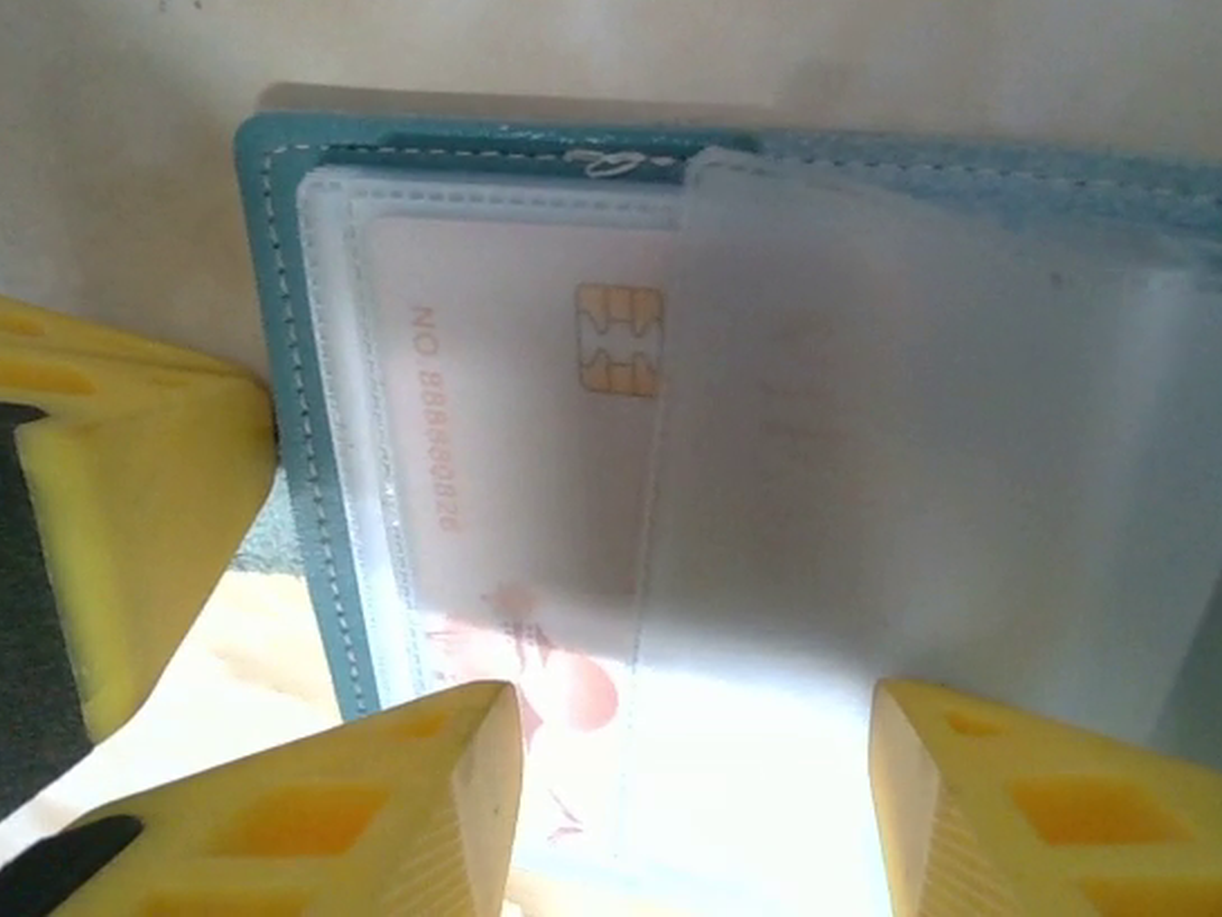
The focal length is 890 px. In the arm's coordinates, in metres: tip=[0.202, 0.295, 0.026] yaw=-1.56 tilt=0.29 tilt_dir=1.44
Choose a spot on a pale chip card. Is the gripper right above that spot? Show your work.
Pale chip card: pixel (510, 449)
Going straight down, the gripper lands at: (712, 681)
Gap right in the image: about -0.022 m
Gap up in the image: about 0.026 m
Image right, in the arm's axes = (cos(yaw), sin(yaw)) = (cos(-1.56), sin(-1.56)) = (0.011, -1.000)
Image up, in the arm's axes = (-sin(yaw), cos(yaw)) = (1.000, 0.011)
Move = gap right * image right + gap up * image up = -0.022 * (0.011, -1.000) + 0.026 * (1.000, 0.011) = (0.026, 0.022) m
Goal = tip + move = (0.202, 0.295) + (0.026, 0.022) = (0.228, 0.317) m
Length of the move = sqrt(0.026^2 + 0.022^2) = 0.034 m
Lined up (within 0.02 m)? 0.034 >= 0.02, so no
